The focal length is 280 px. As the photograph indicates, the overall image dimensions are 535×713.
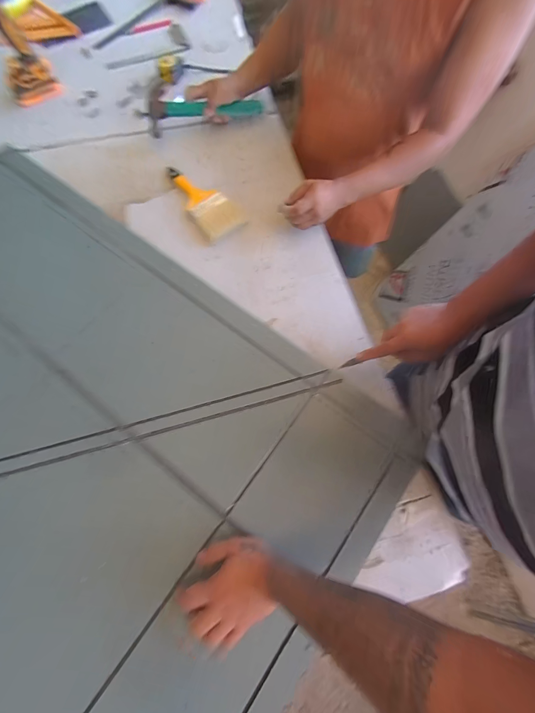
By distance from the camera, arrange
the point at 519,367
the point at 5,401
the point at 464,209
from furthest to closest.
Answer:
the point at 464,209, the point at 5,401, the point at 519,367

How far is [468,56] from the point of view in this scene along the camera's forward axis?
48.9 cm

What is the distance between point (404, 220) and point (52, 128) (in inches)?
51.20

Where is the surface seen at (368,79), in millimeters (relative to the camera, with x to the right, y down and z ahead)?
(192, -526, 528)

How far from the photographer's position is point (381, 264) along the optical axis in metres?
1.60

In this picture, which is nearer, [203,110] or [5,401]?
[5,401]

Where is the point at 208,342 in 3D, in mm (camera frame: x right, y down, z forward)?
(-112, -27, 533)

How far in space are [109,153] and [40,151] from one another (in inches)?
7.03

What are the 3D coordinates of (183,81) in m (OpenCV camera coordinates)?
(-0.233, -0.766, 0.775)

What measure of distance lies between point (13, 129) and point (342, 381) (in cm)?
102.2

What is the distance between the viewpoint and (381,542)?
445mm

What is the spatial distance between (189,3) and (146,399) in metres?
1.23

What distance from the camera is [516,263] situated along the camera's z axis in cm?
36.5

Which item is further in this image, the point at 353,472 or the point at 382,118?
the point at 382,118

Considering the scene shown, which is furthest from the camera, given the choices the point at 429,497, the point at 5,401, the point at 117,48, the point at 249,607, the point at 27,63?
the point at 117,48

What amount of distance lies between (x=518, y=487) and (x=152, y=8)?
1.45m

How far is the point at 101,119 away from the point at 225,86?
0.34 m

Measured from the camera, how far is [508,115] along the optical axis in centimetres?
89.1

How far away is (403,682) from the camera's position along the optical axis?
0.22m

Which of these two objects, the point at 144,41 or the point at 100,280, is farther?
the point at 144,41

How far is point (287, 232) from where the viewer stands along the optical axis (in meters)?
0.62

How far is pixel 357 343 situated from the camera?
1.807 feet

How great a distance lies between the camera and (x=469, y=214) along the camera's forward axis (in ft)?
3.30
